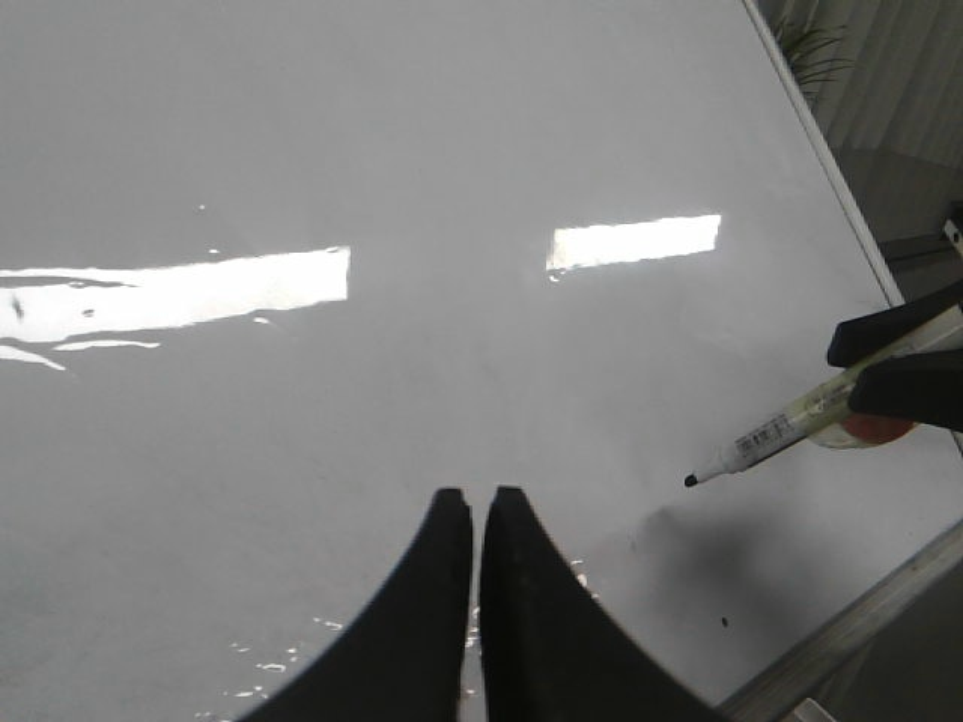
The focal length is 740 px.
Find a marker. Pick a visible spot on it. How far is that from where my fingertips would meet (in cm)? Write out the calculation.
Where the fingertips would meet: at (479, 541), depth ≈ 11.6 cm
Marker: at (820, 406), depth ≈ 29.4 cm
Ahead = object depth - fingertip depth = 29.4 - 11.6 = 17.8 cm
Right of the fingertips ≈ 13.4 cm
Down from the fingertips ≈ -0.3 cm
Total distance = √(ahead² + right² + down²) = √(17.8² + 13.4² + (-0.3)²) = 22.3 cm
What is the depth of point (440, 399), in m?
0.293
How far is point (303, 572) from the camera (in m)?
0.239
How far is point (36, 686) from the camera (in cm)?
19.1
